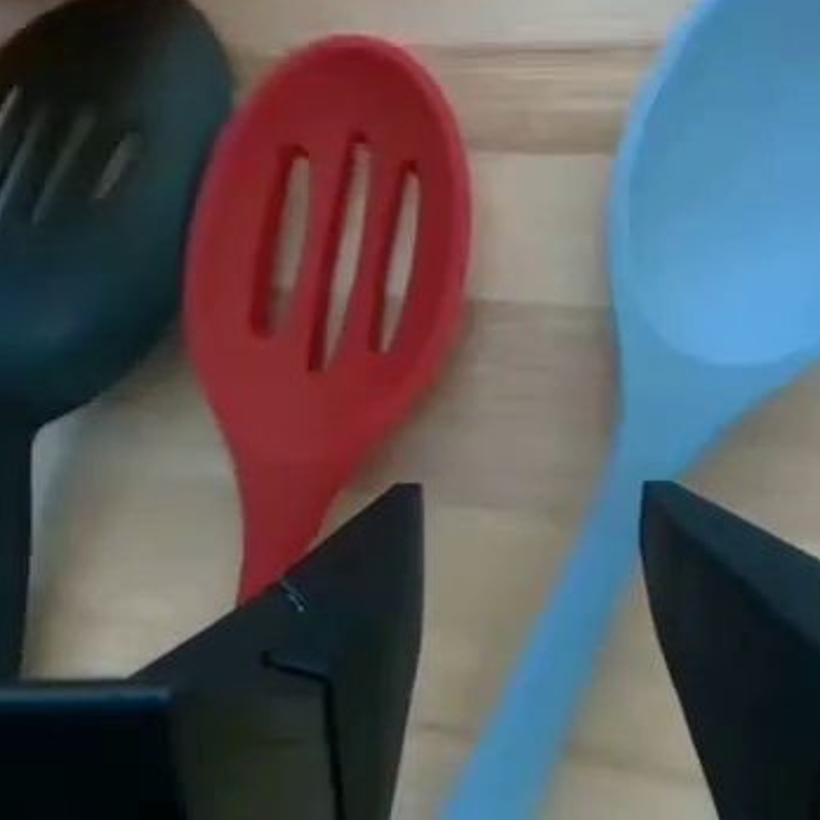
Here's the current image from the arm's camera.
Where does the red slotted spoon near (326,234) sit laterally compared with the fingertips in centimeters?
Left by 4.1 cm.

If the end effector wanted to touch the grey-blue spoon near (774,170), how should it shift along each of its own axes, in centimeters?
Right by 4.3 cm, up by 4.4 cm and forward by 4.6 cm.

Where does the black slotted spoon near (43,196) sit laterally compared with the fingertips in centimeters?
Left by 9.5 cm.

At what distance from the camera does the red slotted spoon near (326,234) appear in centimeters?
15.8 cm.

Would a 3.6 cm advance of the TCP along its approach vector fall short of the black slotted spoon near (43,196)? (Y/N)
Y.

